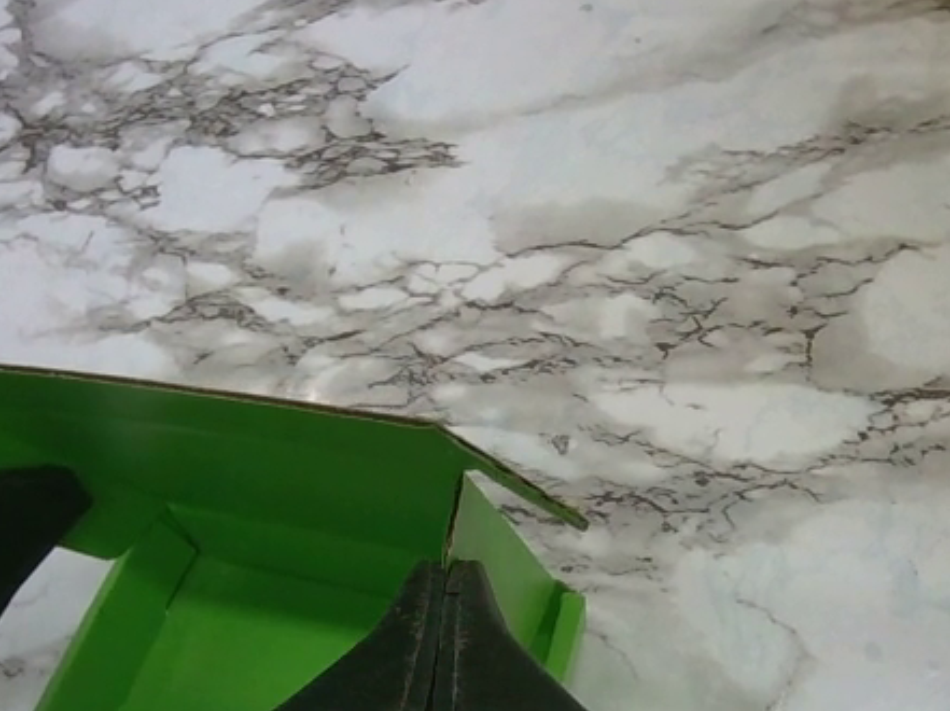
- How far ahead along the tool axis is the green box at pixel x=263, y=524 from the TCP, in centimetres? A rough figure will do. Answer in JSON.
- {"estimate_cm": 5}
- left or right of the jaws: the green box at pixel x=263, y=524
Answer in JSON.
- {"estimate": "left"}
